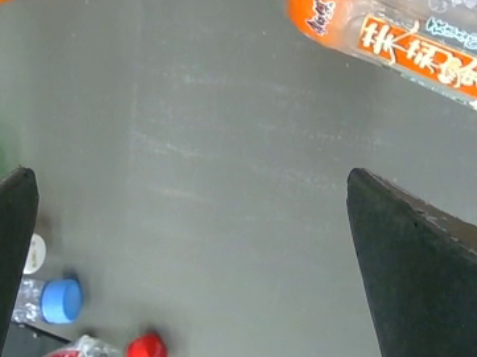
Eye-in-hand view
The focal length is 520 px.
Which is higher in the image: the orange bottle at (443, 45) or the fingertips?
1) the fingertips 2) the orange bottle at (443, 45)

2

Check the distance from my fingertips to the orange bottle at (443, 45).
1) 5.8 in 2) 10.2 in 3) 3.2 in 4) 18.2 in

1

